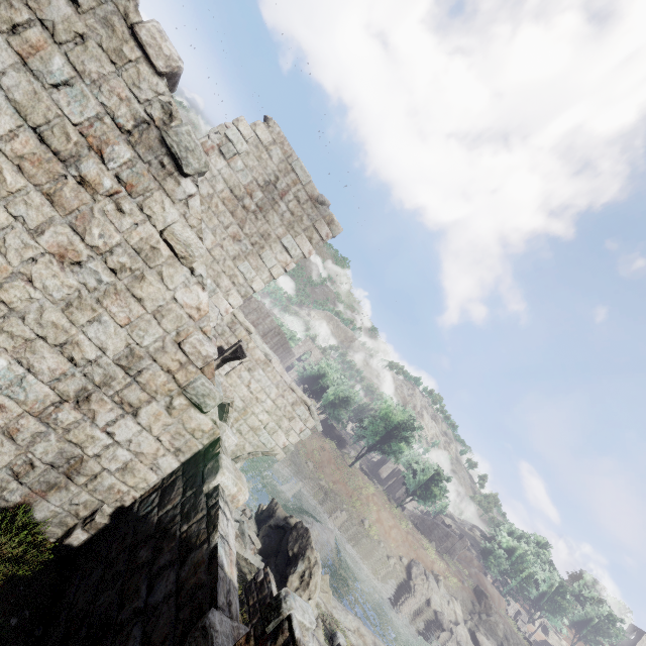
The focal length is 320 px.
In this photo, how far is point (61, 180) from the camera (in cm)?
465

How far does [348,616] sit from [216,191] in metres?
19.0

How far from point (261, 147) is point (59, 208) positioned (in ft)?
22.8

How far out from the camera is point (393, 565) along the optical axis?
39438 millimetres

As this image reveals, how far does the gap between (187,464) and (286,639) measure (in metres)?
4.27

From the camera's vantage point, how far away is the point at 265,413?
40.7 ft

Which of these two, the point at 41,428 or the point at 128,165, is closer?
the point at 128,165

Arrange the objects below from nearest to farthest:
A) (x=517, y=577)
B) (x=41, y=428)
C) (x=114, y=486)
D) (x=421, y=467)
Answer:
1. (x=41, y=428)
2. (x=114, y=486)
3. (x=421, y=467)
4. (x=517, y=577)

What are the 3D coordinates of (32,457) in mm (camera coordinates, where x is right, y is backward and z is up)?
(-4808, -5352, -2233)

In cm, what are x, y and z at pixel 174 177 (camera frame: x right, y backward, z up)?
(-239, -519, 234)

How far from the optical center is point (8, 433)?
513 cm

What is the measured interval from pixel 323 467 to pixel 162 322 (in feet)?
137

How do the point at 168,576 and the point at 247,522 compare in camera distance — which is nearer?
the point at 168,576

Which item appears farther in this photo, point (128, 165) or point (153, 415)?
point (153, 415)

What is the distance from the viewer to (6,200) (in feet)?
14.7

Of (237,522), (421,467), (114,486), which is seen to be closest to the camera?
(114,486)

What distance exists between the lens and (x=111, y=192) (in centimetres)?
491

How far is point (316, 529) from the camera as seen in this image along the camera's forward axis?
2586cm

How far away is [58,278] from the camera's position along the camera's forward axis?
193 inches

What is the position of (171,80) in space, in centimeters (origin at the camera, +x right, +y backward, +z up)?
(-240, -510, 383)

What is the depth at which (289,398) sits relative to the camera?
12.6 metres

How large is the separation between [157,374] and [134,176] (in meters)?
3.31

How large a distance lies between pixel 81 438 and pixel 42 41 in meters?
5.88
